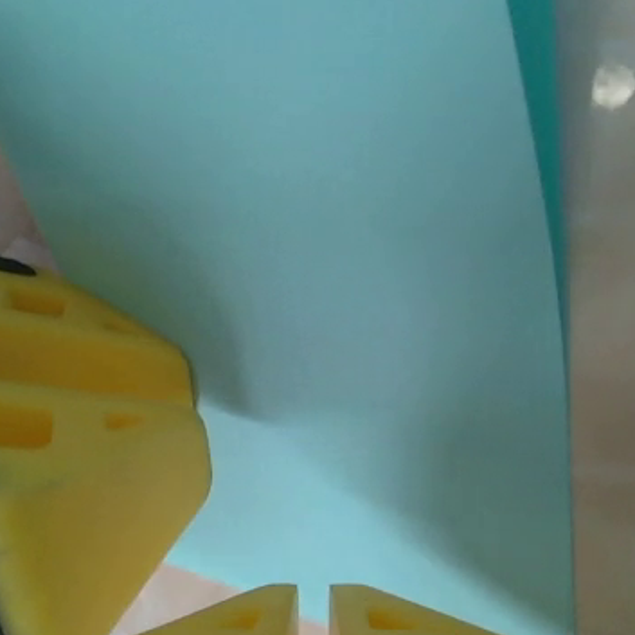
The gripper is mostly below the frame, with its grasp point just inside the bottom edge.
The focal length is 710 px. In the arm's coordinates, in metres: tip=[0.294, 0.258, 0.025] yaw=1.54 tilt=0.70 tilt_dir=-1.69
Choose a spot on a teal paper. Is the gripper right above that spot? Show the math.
Teal paper: at (258, 112)
Where the gripper would land: (387, 554)
Gap right in the image: about -0.021 m
Gap up in the image: about 0.062 m
Image right, in the arm's axes = (cos(yaw), sin(yaw)) = (cos(1.54), sin(1.54)) = (0.031, 1.000)
Image up, in the arm's axes = (-sin(yaw), cos(yaw)) = (-1.000, 0.031)
Move = gap right * image right + gap up * image up = -0.021 * (0.031, 1.000) + 0.062 * (-1.000, 0.031) = (-0.063, -0.019) m
New position = tip + move = (0.294, 0.258) + (-0.063, -0.019) = (0.231, 0.239) m
Length of the move = sqrt((-0.063)^2 + (-0.019)^2) = 0.066 m
Lined up (within 0.02 m)? 0.066 >= 0.02, so no
